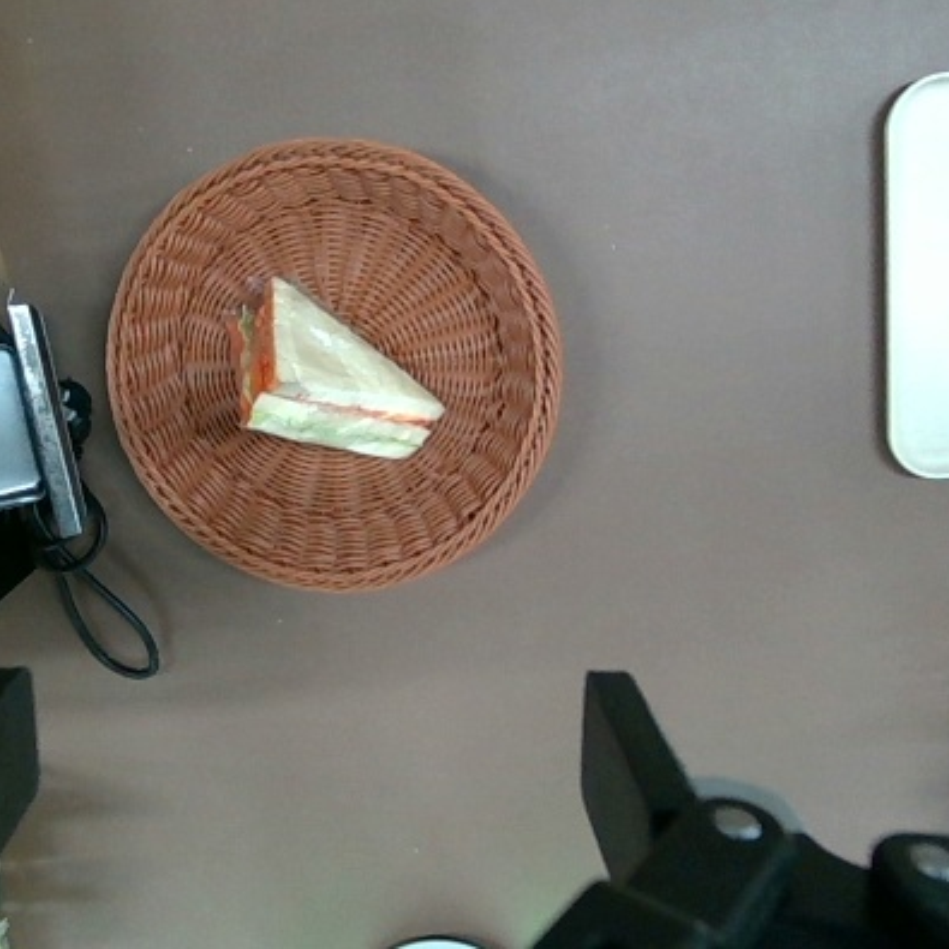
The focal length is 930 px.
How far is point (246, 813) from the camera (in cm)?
72.1
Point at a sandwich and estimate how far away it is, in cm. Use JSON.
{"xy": [318, 385], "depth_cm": 53.1}
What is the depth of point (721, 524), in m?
0.653
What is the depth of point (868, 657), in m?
0.663
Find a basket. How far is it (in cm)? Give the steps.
Location: (375, 229)
Opposite edges: (109, 365), (560, 365)
Size in pixels = 560 − 109 = 451 px
Actual size ≈ 28.9 cm
Depth = focal length × actual size ÷ size in pixels = 930 × 28.9 ÷ 451 = 59.6 cm
